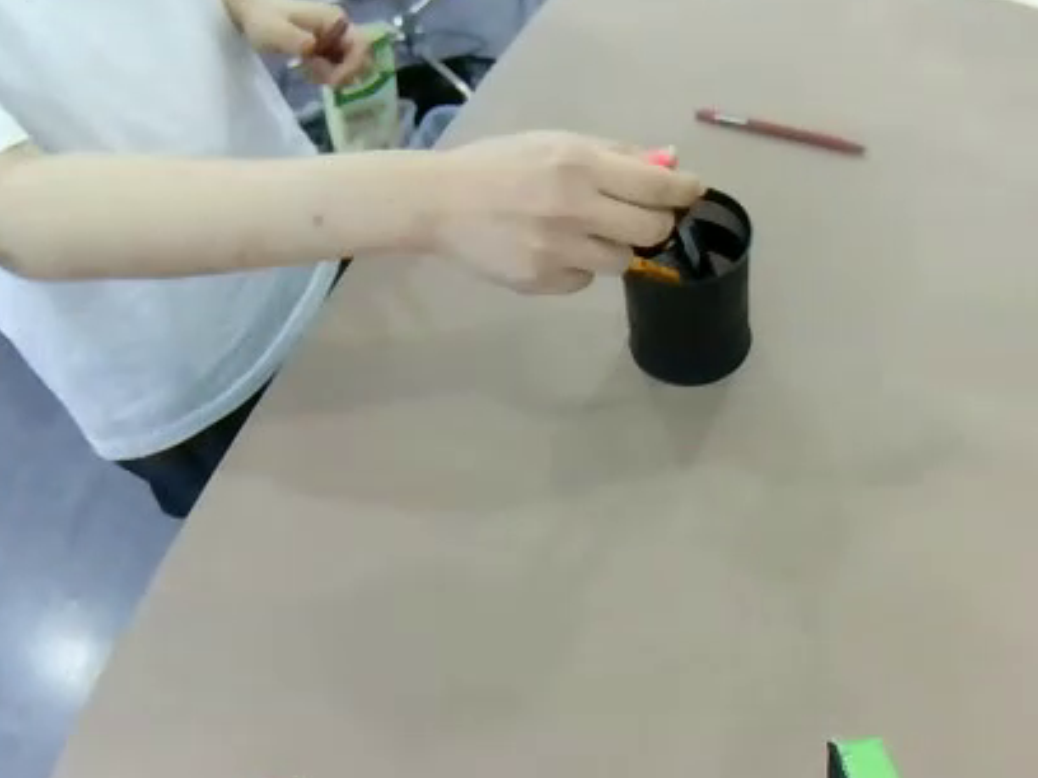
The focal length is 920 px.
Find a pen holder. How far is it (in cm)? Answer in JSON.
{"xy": [690, 301], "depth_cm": 52.0}
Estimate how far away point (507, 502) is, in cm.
57.4
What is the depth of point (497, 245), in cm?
46.0
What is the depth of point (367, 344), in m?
0.652
